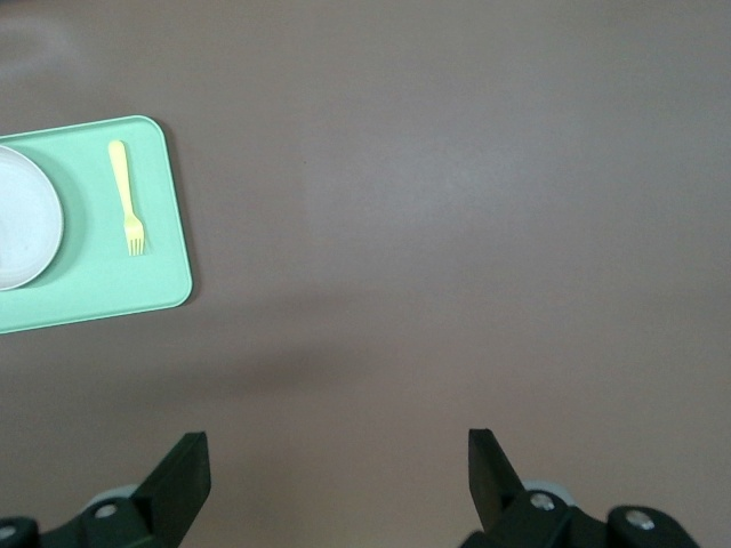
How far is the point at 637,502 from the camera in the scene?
2.124ft

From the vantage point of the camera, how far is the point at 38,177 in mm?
598

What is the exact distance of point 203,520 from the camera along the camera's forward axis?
0.653 metres

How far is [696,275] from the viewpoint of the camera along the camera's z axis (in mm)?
615

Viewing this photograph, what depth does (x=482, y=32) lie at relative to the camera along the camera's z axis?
0.585m

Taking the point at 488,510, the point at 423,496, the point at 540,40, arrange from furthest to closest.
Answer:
the point at 423,496
the point at 540,40
the point at 488,510

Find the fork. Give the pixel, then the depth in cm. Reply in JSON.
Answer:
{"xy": [126, 196], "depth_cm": 60.6}

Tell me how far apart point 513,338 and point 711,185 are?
0.343m

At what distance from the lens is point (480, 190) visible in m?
0.606

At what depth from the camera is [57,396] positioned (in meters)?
0.636

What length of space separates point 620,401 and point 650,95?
42.8cm

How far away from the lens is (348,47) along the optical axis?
58.8 centimetres

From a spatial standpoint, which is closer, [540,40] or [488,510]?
[488,510]

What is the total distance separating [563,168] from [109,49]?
0.637 m

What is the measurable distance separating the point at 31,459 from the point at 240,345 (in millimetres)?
359

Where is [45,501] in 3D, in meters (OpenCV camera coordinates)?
(-0.480, 0.336, 0.651)

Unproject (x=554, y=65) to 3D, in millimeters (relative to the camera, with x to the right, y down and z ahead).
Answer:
(250, -283, 589)

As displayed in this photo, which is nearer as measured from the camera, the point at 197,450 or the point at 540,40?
the point at 197,450
